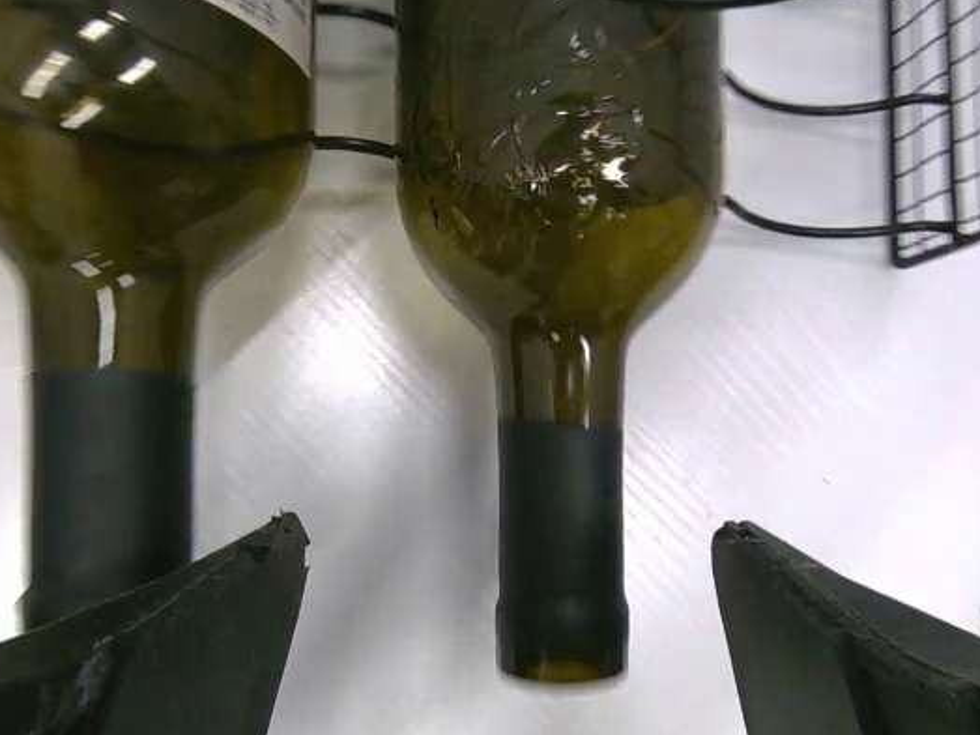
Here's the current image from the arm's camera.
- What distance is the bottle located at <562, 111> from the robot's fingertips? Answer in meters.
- 0.085 m
